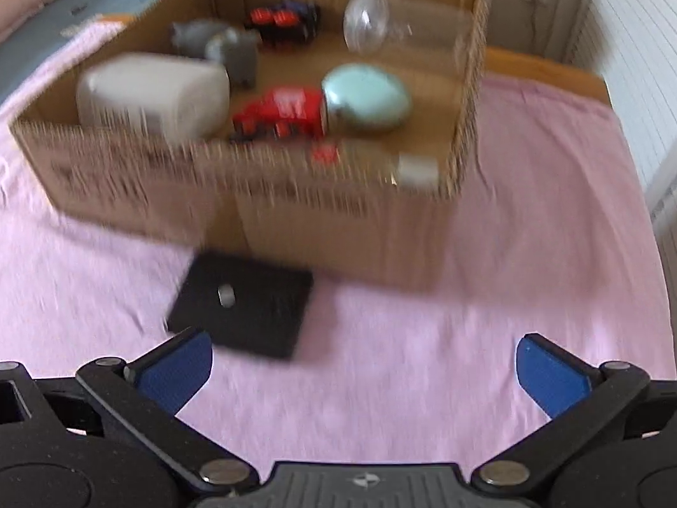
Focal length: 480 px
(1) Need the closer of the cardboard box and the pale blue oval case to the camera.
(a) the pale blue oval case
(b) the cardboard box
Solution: b
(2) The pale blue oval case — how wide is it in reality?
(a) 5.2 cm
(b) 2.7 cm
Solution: a
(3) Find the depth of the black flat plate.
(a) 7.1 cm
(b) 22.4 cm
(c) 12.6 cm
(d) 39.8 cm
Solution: b
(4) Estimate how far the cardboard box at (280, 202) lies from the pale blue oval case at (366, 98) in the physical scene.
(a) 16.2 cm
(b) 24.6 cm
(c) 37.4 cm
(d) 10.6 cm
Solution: d
